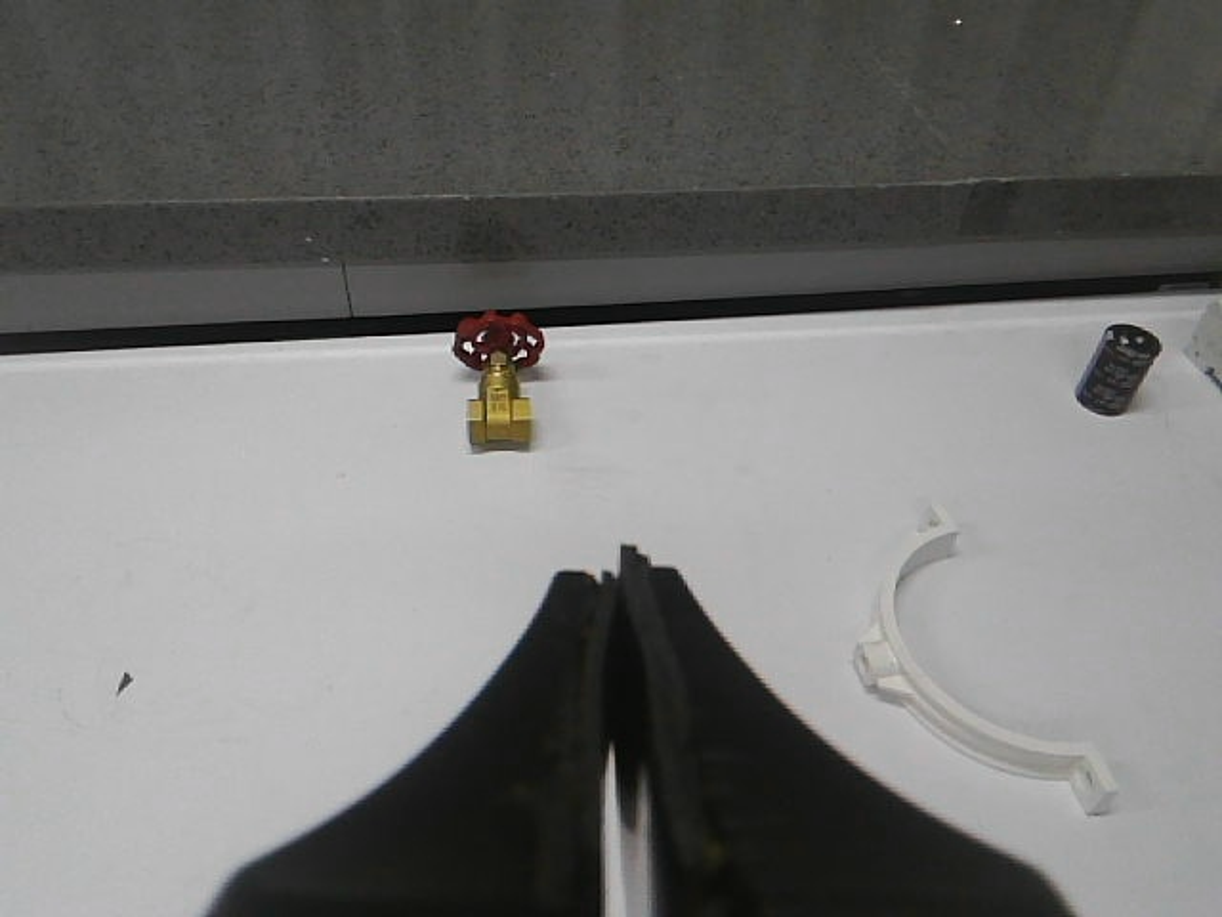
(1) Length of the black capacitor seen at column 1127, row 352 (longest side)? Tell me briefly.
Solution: It's about 5.1 centimeters long.
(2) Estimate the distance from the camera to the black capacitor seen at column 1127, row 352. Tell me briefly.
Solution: Roughly 51.4 centimeters from the viewpoint.
